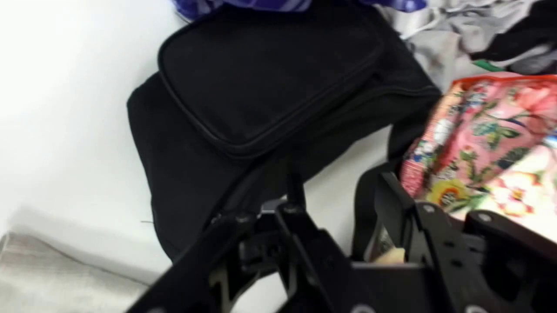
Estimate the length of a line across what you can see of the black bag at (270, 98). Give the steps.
Physical size: about 24.0 cm
Edges: (141, 158), (399, 40)
Apparent size = sqrt((399 - 141)^2 + (158 - 40)^2) = 284 px
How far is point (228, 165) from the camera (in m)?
0.235
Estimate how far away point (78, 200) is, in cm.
25.0
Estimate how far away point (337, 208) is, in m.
0.368
